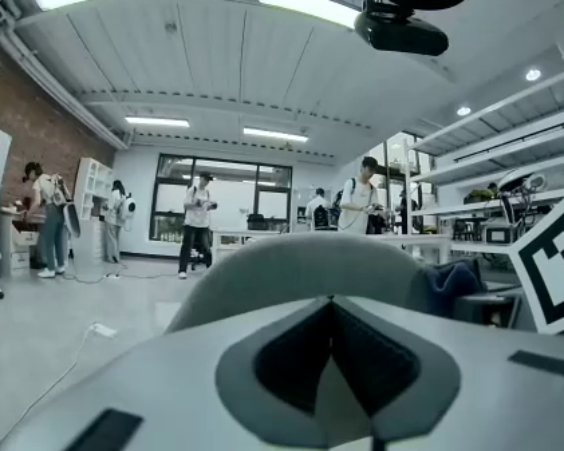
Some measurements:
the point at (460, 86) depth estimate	1.63 metres.
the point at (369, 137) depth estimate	3.61 metres.
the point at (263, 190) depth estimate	4.88 metres.
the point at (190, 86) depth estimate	2.68 metres.
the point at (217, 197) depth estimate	4.71 metres.
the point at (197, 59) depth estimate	2.11 metres.
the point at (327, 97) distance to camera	2.73 metres.
